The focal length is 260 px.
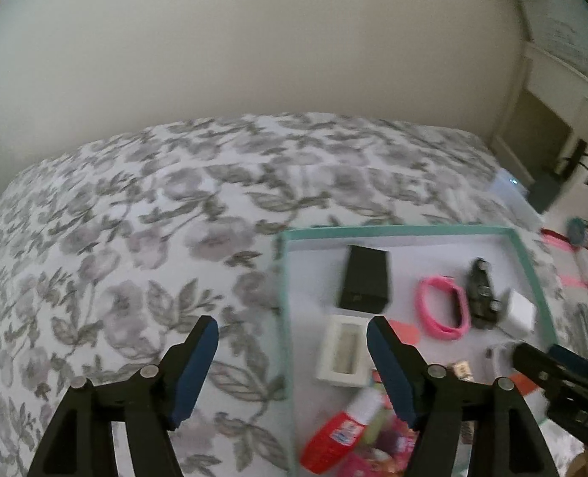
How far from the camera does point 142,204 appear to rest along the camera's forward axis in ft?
0.95

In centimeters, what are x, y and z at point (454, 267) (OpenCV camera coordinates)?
(17.4, 2.9, 24.1)

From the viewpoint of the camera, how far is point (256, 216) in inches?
11.14

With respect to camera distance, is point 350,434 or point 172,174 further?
point 172,174

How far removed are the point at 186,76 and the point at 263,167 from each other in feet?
0.94

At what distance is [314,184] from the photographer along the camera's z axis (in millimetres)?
312

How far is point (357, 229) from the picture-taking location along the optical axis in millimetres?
236

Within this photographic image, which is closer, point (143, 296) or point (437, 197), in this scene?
point (143, 296)

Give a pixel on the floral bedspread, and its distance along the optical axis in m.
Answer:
(123,238), 0.268 m

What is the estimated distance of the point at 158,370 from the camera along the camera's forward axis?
0.07 m

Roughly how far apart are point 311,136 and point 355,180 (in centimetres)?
12.3

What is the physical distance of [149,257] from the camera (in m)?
0.25

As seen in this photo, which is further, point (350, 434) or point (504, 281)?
point (504, 281)

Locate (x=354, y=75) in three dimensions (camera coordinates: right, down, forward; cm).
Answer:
(11.3, -30.6, 40.8)

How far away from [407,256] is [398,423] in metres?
0.16

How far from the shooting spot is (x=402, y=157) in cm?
35.7

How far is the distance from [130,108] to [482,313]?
66.5 centimetres

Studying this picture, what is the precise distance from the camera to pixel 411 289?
227 mm
